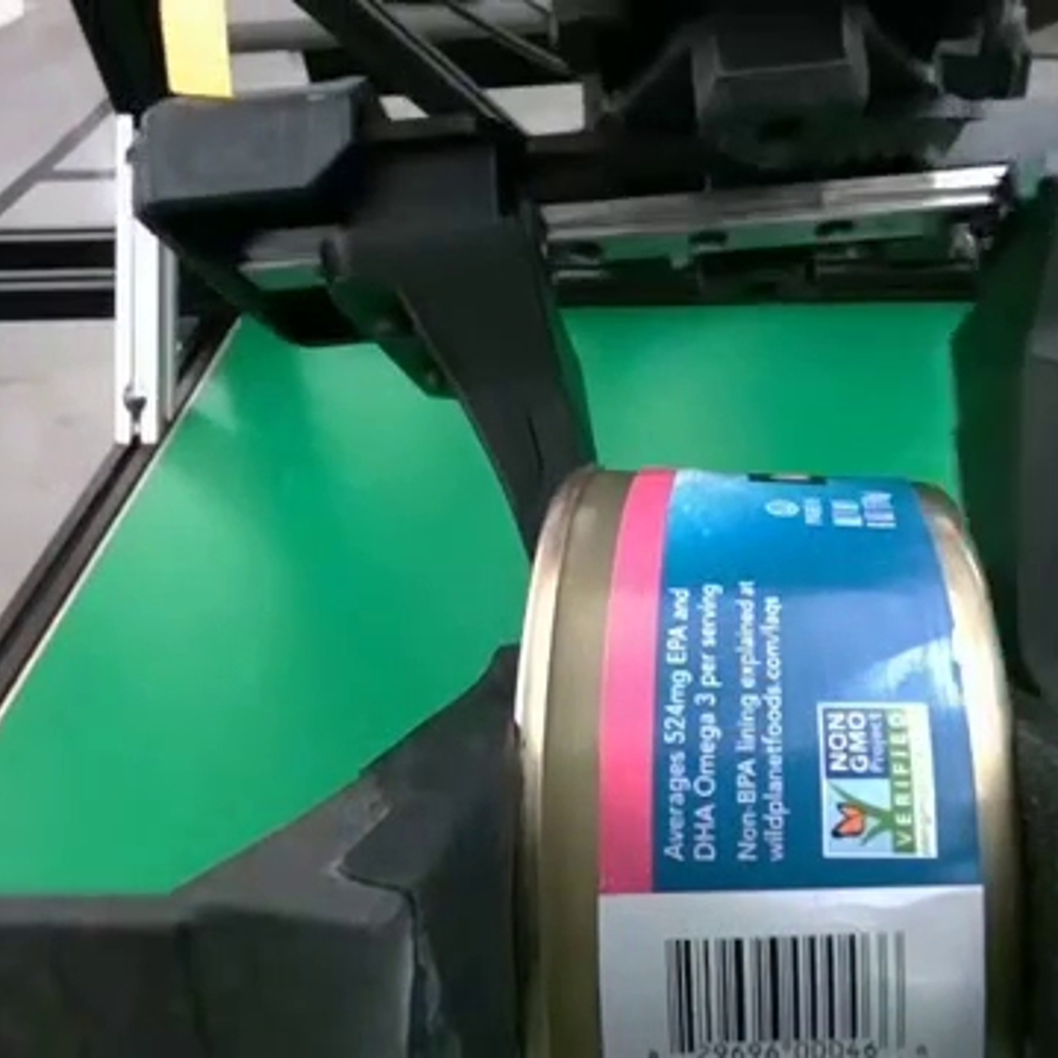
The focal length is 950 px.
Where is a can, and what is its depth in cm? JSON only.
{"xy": [768, 853], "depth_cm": 8.0}
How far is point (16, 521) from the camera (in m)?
1.572
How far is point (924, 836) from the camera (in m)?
0.080
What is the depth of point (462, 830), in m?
0.069
